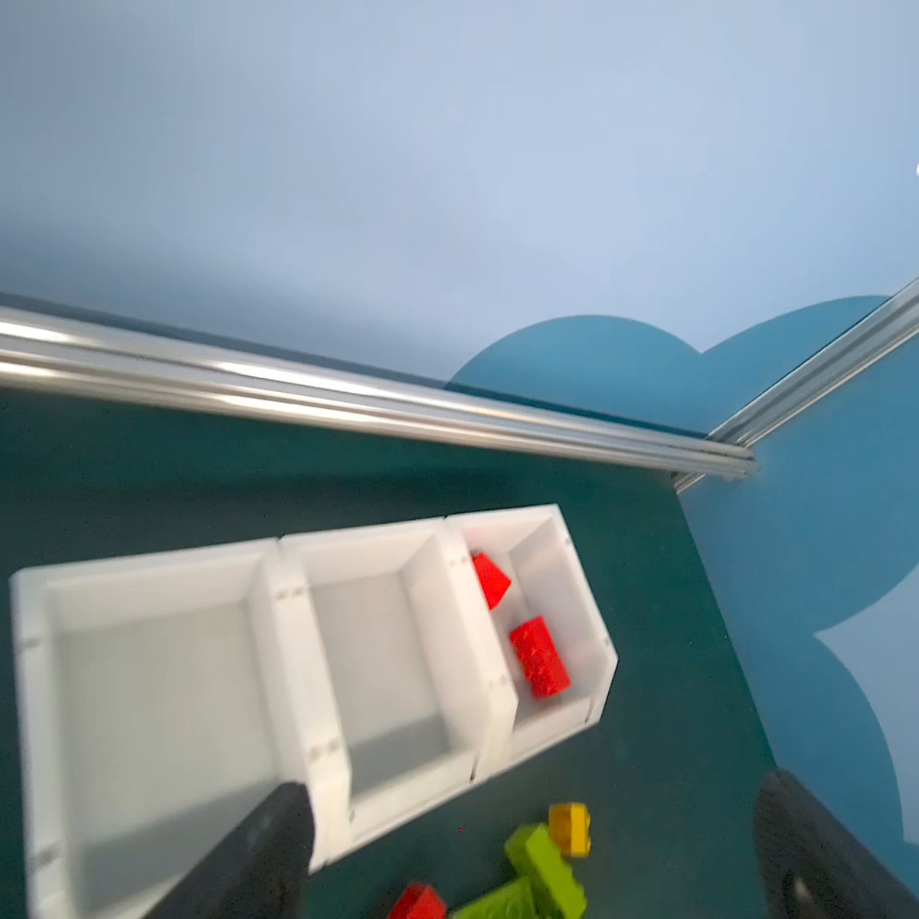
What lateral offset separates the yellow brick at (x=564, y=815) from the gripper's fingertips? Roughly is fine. 1 inch to the right
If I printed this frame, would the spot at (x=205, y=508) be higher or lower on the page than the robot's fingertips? higher
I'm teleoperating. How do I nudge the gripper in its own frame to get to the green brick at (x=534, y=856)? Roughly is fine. 0 inches to the right, 12 inches down and 6 inches forward
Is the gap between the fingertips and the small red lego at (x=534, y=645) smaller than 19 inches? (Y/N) Y
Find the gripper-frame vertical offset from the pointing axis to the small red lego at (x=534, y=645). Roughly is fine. 9 inches down
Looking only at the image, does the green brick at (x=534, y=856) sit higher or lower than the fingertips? lower
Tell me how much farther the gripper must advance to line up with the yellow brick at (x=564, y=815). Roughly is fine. 7 inches
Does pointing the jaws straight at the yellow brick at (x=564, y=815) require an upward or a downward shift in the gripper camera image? down
